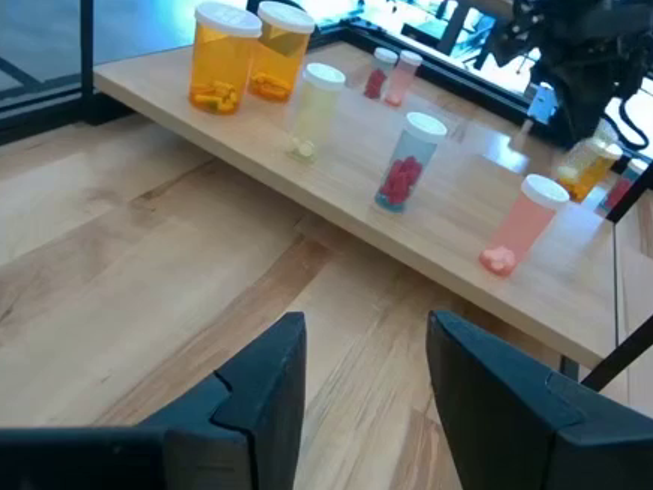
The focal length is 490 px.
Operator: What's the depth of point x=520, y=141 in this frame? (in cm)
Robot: around 65.2 centimetres
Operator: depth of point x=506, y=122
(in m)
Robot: around 0.702 metres
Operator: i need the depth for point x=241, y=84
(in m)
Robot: around 0.351 metres
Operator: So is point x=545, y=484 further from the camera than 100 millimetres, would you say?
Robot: no
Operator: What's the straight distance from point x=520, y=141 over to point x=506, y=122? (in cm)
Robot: around 6.3 centimetres
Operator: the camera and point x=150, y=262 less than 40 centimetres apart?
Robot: yes
